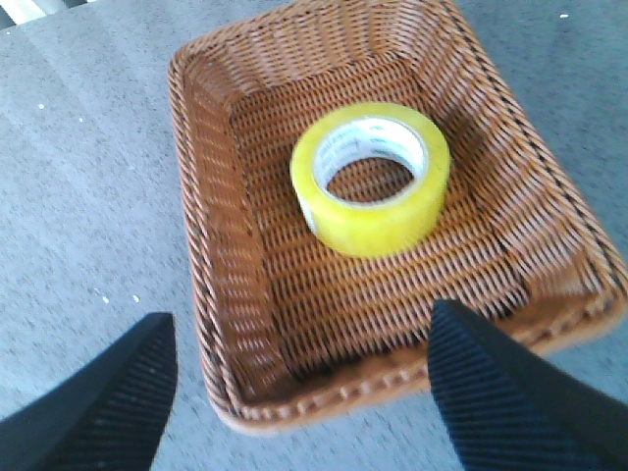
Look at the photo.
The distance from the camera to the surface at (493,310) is 316 mm.
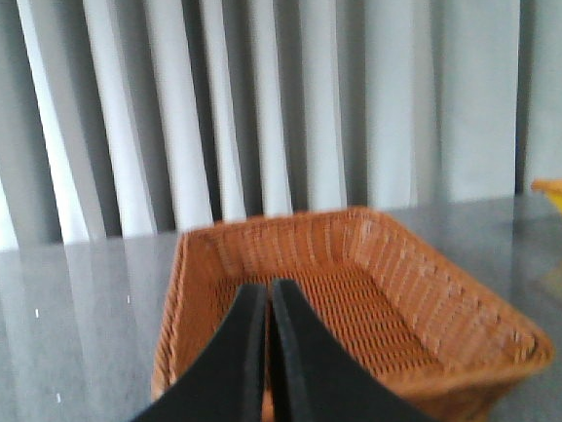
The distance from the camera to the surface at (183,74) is 706 mm.
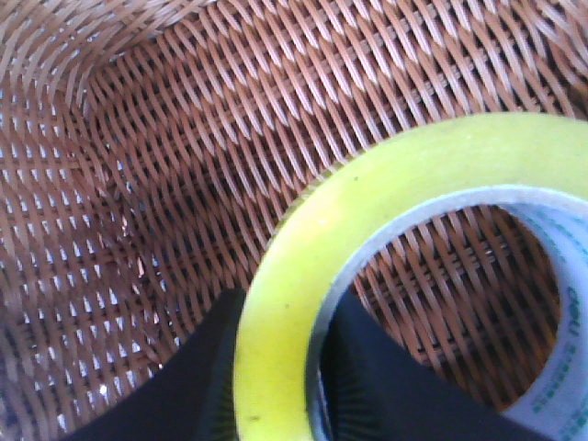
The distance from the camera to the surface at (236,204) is 183 mm.
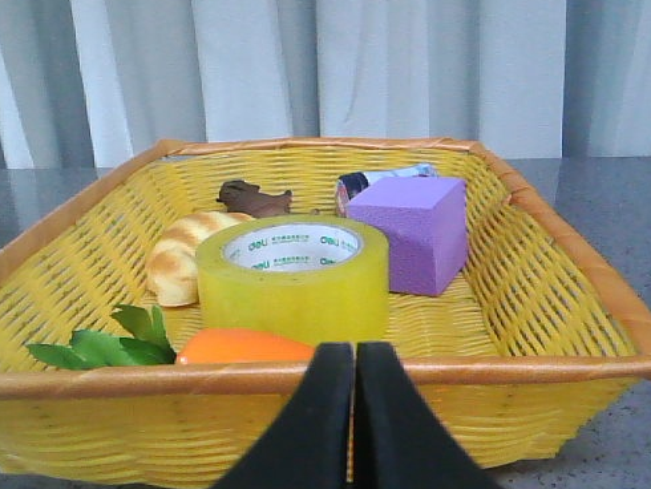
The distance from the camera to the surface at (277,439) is 81 mm.
